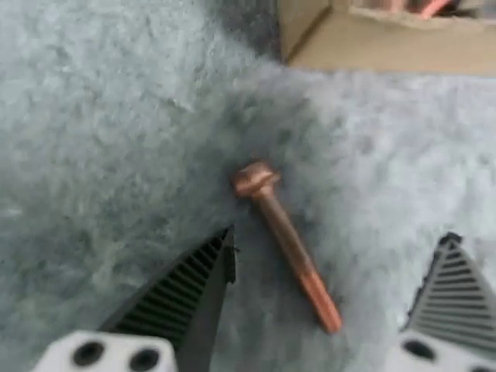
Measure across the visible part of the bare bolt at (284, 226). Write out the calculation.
True size: about 6.8 cm
Endpoints: (245, 166), (334, 303)
Size in the image = sqrt((334 - 245)^2 + (303 - 166)^2) = 163 px
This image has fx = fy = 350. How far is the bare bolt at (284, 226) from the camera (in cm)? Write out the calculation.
Depth = focal length * true size / size in the image = 350 * 6.8 / 163 = 14.6 cm
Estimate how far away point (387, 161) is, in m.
0.161
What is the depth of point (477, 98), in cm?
17.9
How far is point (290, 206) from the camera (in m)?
0.147
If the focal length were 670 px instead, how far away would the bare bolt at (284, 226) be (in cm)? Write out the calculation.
Depth = focal length * true size / size in the image = 670 * 6.8 / 163 = 28.0 cm
